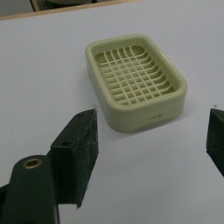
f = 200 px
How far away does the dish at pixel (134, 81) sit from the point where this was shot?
Depth: 22.1 centimeters.
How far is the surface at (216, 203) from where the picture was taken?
15.2 centimeters.
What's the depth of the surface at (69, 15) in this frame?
37.5 centimeters from the camera.
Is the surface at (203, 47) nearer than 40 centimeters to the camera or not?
Yes.
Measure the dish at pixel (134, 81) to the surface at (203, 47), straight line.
Approximately 14.7 centimeters.
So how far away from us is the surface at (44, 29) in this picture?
I'd say 34.5 centimeters.
